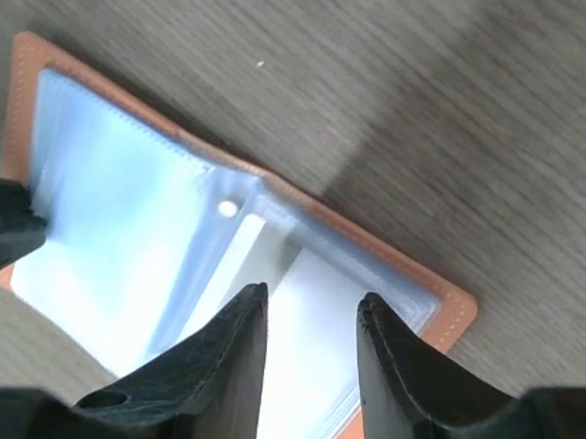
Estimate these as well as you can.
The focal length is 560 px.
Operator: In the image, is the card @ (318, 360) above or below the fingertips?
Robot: below
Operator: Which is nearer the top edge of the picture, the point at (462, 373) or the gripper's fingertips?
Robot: the gripper's fingertips
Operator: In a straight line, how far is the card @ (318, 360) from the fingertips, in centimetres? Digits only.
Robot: 3
